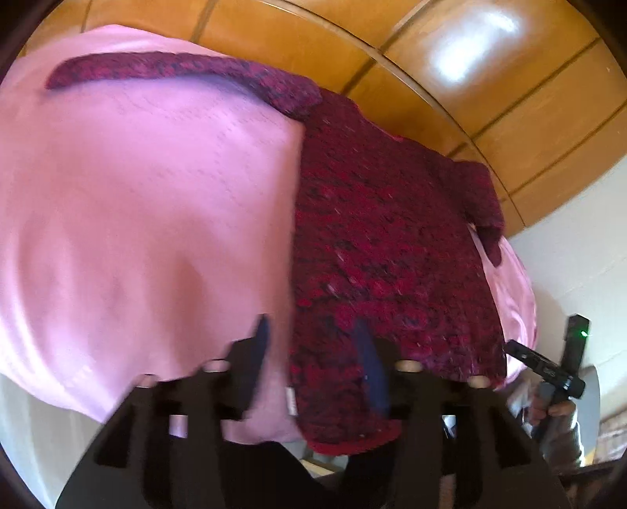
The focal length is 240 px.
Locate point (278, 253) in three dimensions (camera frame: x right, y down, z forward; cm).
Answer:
(-2.7, -0.5, 18.5)

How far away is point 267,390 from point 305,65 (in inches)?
23.13

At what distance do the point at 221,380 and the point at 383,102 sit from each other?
635 millimetres

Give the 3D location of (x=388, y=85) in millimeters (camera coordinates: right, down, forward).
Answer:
(181, -419, 442)

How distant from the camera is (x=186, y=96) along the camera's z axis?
0.662ft

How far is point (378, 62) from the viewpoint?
390 millimetres

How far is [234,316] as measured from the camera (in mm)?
146

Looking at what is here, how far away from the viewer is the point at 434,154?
0.438 m

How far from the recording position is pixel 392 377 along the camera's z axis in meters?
0.073

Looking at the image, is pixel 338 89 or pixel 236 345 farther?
pixel 338 89

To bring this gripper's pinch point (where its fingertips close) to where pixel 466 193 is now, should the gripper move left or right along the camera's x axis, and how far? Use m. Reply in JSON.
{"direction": "right", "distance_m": 0.302}

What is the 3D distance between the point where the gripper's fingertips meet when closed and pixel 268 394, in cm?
5.8

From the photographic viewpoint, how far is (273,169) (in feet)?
0.730

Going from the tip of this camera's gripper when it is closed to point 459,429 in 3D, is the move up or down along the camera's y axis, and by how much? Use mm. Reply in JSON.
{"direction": "down", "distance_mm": 20}

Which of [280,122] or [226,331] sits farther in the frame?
[280,122]

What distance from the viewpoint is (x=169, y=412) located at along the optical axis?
6.0 cm

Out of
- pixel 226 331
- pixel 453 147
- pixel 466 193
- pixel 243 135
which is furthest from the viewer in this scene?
pixel 453 147

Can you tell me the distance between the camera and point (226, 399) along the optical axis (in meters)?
0.065

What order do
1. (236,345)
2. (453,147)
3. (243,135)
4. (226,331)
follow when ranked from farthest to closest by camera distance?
1. (453,147)
2. (243,135)
3. (226,331)
4. (236,345)

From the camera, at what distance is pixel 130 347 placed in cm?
10.2

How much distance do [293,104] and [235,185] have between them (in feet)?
0.560

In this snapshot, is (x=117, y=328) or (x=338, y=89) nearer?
(x=117, y=328)

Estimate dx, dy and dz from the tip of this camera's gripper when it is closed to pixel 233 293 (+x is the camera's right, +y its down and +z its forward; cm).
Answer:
(-5.2, -1.3, 2.2)

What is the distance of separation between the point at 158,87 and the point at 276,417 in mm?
350

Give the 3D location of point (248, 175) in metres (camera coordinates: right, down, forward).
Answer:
(-0.058, -0.077, 0.203)

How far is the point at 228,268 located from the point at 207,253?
19mm

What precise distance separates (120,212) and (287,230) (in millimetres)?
136
